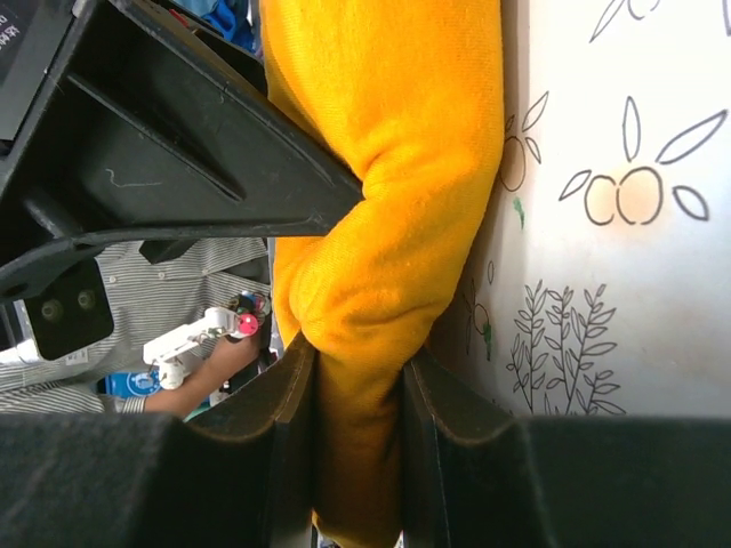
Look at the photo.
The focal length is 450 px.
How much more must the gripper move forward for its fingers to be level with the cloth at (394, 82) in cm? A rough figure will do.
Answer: 1 cm
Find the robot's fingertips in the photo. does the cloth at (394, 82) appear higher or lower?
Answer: higher
